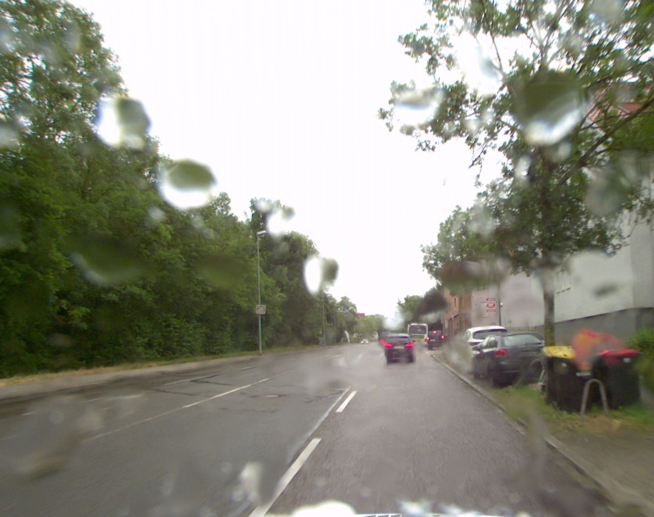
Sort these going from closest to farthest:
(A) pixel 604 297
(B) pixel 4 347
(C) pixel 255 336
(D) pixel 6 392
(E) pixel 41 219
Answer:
(D) pixel 6 392 < (A) pixel 604 297 < (E) pixel 41 219 < (B) pixel 4 347 < (C) pixel 255 336

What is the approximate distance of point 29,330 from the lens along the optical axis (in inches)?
938

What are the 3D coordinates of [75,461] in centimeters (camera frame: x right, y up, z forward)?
(-289, -236, 587)

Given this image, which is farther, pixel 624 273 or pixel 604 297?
pixel 604 297

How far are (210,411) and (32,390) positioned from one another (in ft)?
29.7

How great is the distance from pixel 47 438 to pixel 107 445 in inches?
51.8

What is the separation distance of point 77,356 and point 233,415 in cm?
2235

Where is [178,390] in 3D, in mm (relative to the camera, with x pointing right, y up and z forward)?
(-3897, -3555, 13407)

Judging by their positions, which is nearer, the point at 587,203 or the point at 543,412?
the point at 543,412

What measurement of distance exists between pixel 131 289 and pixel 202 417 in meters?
19.9

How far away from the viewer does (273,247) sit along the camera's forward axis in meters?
56.7

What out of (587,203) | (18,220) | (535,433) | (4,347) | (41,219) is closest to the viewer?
(535,433)

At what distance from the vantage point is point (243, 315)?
4577 cm

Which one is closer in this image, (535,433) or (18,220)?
(535,433)

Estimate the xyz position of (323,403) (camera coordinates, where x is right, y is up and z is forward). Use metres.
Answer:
(-0.02, -2.98, 9.88)

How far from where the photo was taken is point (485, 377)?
556 inches

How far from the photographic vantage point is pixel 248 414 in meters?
8.74

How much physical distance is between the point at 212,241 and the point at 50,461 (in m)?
31.1

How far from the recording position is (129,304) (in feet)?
95.7

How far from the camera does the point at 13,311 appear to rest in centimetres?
2036

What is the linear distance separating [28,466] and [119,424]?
2.55 metres

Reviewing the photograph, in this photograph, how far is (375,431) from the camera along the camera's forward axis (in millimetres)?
6923

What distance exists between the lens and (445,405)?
30.1 ft
